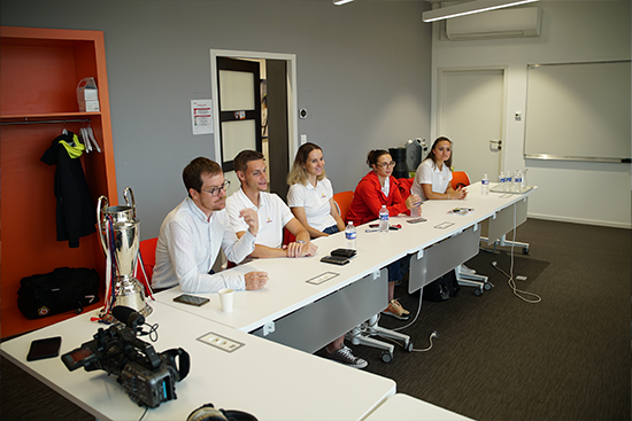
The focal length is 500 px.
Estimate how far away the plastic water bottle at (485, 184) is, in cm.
496.5
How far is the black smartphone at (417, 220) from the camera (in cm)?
382.6
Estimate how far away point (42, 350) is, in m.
1.848
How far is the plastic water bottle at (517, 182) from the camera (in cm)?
509.0
